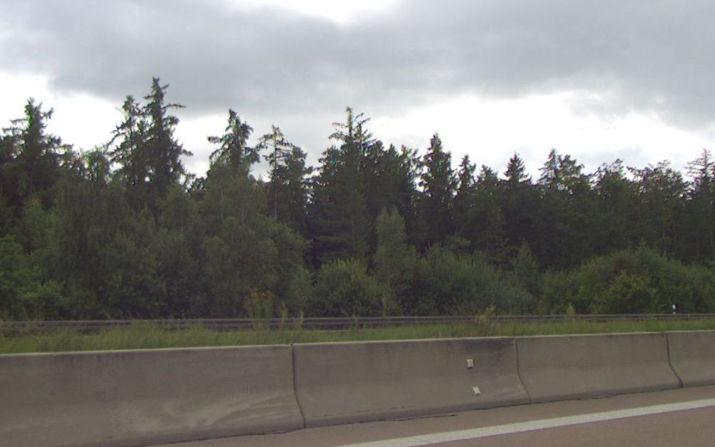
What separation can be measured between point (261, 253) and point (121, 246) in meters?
8.80

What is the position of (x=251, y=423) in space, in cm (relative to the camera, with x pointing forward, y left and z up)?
(661, 104, -186)

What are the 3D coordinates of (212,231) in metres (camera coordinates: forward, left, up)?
(43.01, 9.12, -0.43)

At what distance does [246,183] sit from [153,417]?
1569 inches

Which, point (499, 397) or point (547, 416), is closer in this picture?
point (547, 416)

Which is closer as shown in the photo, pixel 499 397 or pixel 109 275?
pixel 499 397

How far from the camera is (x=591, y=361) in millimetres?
10473

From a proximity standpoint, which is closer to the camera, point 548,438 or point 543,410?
point 548,438

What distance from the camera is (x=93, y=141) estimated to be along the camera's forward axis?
42520mm

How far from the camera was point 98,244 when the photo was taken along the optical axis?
4019 cm

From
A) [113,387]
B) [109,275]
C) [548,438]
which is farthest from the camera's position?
[109,275]

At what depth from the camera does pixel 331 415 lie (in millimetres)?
7233

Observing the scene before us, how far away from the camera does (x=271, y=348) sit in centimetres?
707

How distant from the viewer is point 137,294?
38.8 meters

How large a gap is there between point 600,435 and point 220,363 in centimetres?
381

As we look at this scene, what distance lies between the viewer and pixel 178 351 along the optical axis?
640cm

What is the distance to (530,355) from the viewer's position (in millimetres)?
9632

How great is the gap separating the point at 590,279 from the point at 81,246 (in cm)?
5329

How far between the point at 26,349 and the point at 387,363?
4.02 meters

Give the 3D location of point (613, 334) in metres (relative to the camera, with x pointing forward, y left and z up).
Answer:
(10.91, -3.66, -1.58)

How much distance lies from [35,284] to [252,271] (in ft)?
45.4

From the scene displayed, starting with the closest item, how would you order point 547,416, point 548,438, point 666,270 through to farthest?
point 548,438, point 547,416, point 666,270

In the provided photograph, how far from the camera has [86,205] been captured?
40.5m
